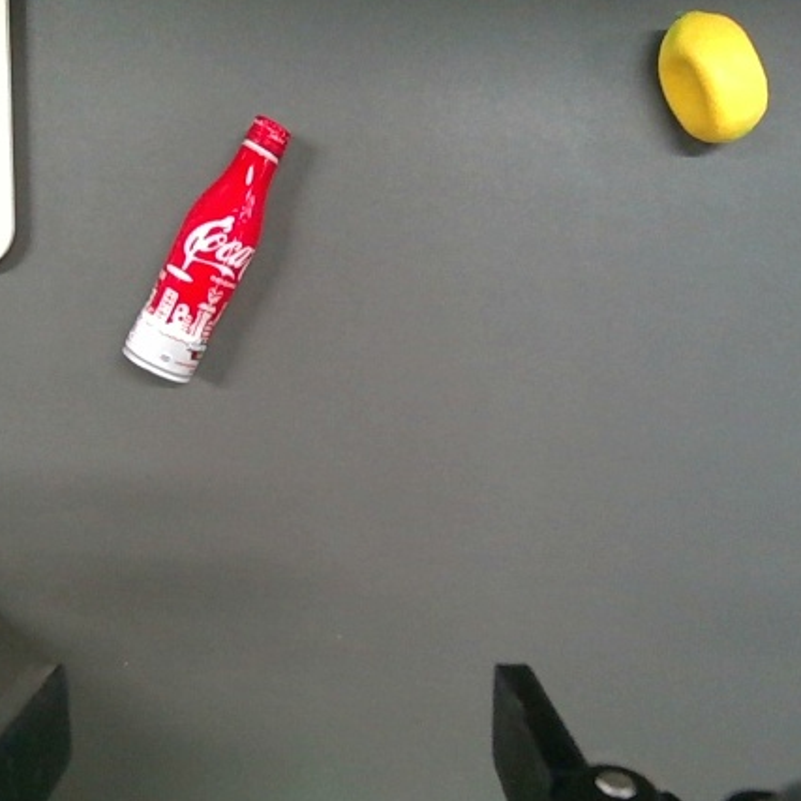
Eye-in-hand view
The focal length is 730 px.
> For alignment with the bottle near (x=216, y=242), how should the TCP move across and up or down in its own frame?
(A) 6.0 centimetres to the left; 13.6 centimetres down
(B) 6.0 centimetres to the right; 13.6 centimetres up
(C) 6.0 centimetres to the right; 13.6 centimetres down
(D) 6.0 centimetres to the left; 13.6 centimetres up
D
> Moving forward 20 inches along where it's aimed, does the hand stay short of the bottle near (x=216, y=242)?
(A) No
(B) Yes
A
